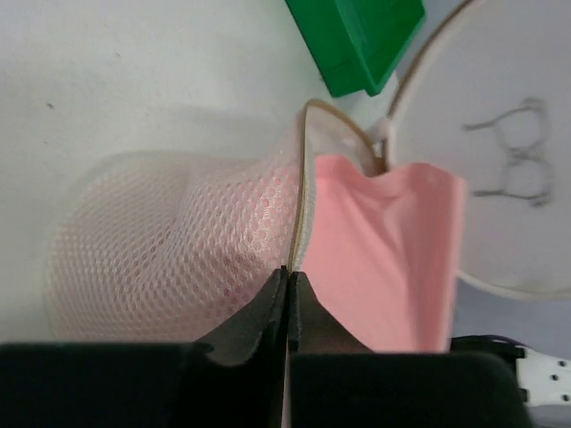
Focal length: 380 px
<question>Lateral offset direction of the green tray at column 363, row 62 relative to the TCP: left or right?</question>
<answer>Right</answer>
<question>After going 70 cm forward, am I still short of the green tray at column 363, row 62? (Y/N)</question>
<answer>N</answer>
